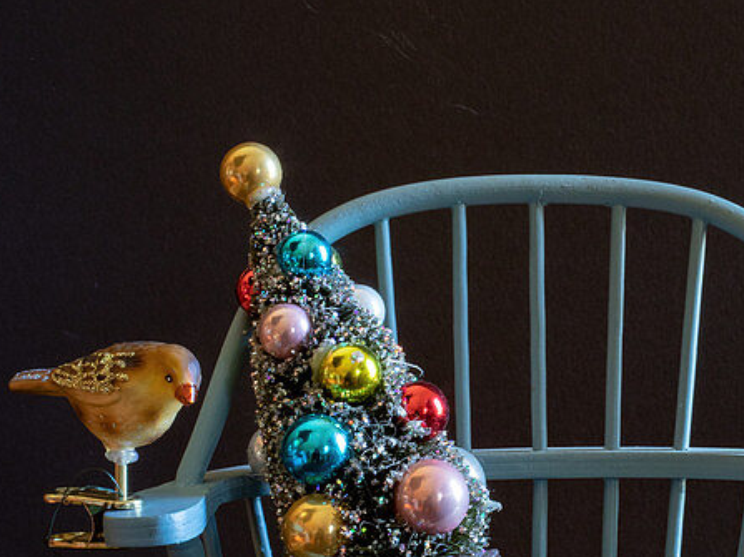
lens-to-bird ornament clip seen at (117, 406) distance (cm):
86.8
estimated 3D distance, the spot at pixel (731, 167) to the bird ornament clip seen at (117, 406) (cm):
36.1
the spot at pixel (731, 167) z-depth (cm):
105.1
depth at the spot at pixel (644, 328) (cm):
106.2
Euclidean the spot at pixel (683, 2)–the spot at pixel (644, 328) (cm):
17.0
